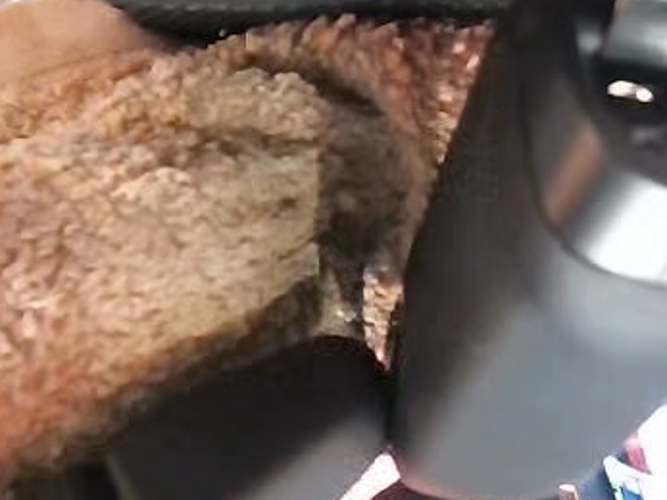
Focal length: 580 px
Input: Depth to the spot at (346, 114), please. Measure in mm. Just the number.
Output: 79
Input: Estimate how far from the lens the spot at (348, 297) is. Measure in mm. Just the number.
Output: 92
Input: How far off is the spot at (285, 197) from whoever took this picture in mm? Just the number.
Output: 81
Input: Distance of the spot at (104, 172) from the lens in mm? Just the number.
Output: 77
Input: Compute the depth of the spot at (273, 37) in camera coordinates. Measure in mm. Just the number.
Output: 77
